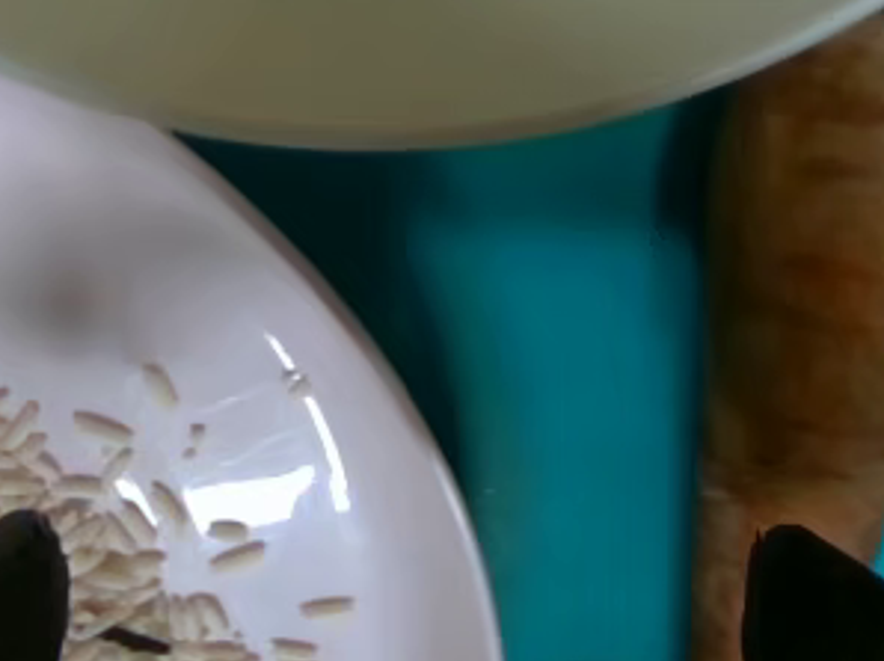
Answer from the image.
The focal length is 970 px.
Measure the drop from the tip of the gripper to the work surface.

2.9 centimeters

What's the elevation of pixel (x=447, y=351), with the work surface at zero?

0.0 centimeters

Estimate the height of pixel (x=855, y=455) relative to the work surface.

2.3 centimeters

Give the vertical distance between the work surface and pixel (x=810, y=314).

2.3 centimeters

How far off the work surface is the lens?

10.8 centimeters

